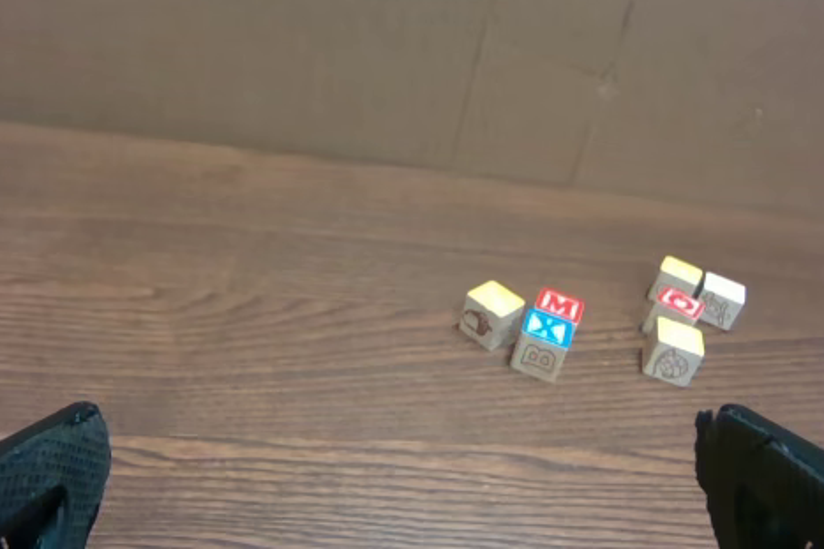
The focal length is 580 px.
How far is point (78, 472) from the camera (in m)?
0.086
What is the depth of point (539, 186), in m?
0.639
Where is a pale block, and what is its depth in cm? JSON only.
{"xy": [494, 304], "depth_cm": 37.4}
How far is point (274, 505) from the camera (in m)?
0.259
